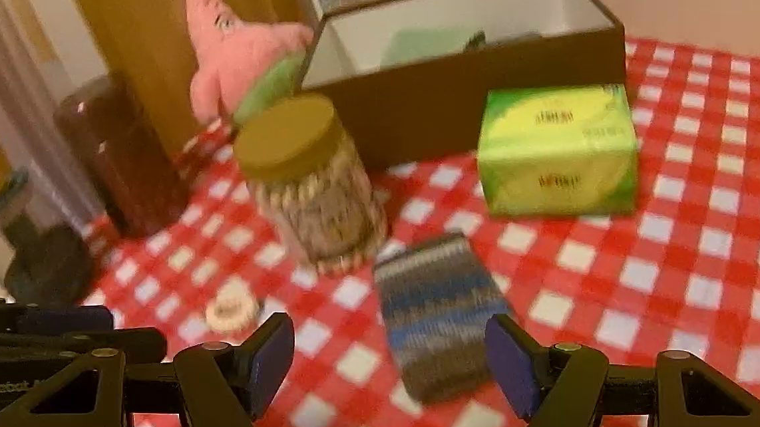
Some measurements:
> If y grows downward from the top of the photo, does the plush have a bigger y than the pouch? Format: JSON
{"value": "no"}
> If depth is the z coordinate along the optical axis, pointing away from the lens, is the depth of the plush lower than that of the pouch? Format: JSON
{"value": "no"}
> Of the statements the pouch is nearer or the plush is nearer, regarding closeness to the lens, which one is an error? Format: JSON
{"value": "the plush is nearer"}
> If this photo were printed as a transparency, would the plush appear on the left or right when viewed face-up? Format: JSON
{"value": "left"}
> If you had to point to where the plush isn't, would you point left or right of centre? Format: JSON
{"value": "right"}
